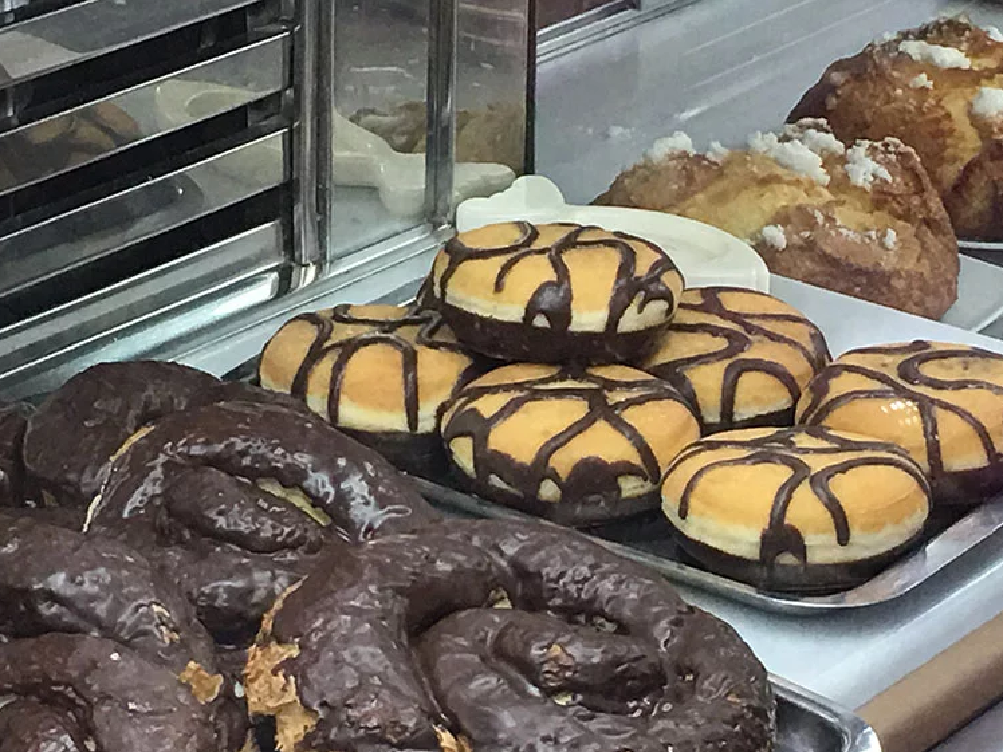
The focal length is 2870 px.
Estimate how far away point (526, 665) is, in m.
0.85
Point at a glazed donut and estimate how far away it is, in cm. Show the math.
Location: (510, 693)
Endpoints: (251, 661), (774, 731)
Apparent span = √((774 − 251)² + (731 − 661)²) = 528 px
Actual span ≈ 15.4 cm
Distance from the camera = focal length × actual span ÷ apparent span = 2870 × 15.4 ÷ 528 = 83.7 cm
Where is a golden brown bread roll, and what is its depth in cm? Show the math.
Location: (813, 212)
Endpoints: (624, 170), (956, 252)
Apparent span = √((956 − 624)² + (252 − 170)²) = 342 px
Actual span ≈ 14.5 cm
Distance from the camera = focal length × actual span ÷ apparent span = 2870 × 14.5 ÷ 342 = 121.7 cm
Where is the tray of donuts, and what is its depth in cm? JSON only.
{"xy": [683, 414], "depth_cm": 101.7}
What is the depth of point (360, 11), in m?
1.11
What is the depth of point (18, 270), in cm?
102.0
